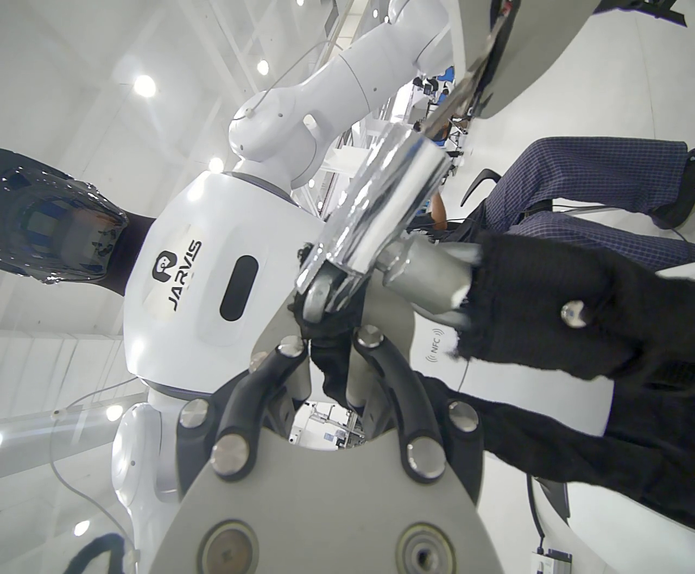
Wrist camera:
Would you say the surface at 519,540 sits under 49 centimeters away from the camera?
No.
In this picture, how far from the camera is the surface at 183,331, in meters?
About 0.254 meters from the camera.
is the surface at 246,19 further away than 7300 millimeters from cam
No.
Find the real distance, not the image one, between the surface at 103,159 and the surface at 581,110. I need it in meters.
I get 4.480 meters.
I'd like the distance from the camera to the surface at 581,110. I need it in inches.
57.7 inches or so.
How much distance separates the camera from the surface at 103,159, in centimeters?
289.8 centimeters.
